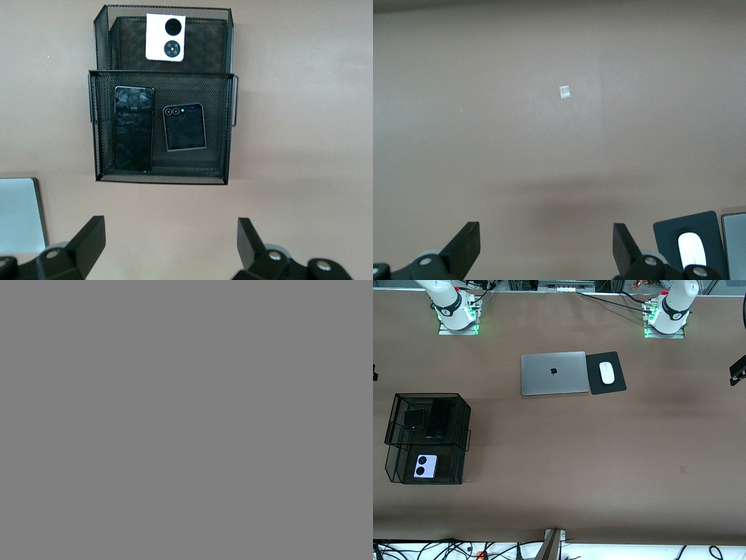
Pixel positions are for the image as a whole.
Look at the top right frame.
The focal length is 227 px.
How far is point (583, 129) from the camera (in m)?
0.578
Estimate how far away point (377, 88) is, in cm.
60.8
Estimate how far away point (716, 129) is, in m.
0.556
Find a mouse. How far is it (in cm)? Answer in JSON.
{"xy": [692, 251], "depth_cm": 56.1}
